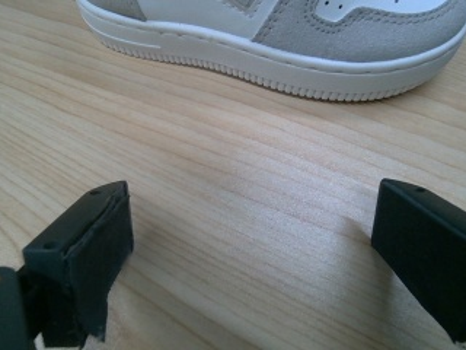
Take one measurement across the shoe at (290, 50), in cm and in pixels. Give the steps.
Actual span: about 14.3 cm
Endpoints: (117, 50), (456, 50)
Span in pixels = 456 - 117 = 339 px
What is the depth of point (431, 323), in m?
0.09
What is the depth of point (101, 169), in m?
0.12
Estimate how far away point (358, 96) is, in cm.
12.9
